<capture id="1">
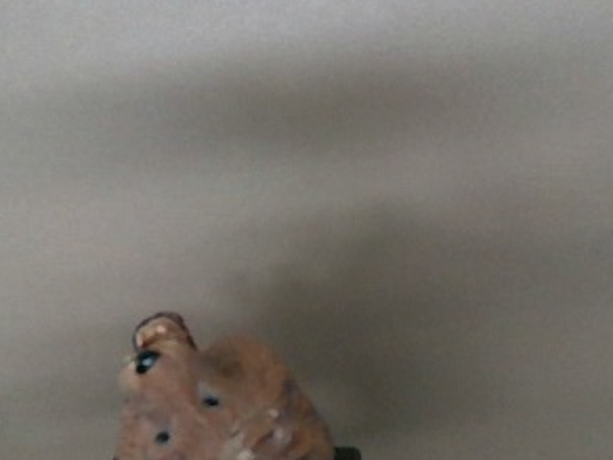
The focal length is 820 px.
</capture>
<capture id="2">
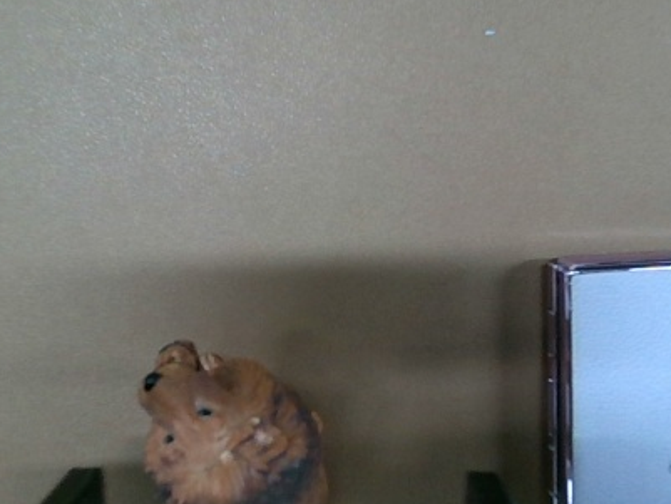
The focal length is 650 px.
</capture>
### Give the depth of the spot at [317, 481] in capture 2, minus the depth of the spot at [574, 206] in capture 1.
-11.7 cm

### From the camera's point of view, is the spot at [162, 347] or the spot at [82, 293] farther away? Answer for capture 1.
the spot at [82, 293]

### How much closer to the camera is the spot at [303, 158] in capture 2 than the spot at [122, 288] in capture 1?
7.6 cm

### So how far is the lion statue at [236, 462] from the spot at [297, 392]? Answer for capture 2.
about 6.7 cm

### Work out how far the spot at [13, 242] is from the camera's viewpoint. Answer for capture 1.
about 25.3 cm

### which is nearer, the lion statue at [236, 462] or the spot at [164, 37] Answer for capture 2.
the lion statue at [236, 462]

